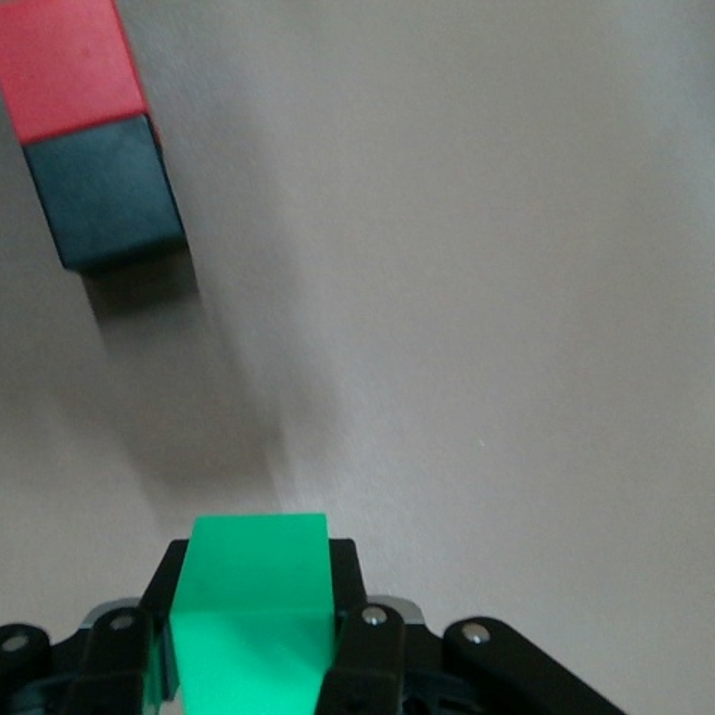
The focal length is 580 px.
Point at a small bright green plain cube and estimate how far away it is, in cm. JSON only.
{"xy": [252, 611], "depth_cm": 11.6}
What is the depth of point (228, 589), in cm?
12.2
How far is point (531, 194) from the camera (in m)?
0.21
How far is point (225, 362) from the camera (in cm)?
19.5
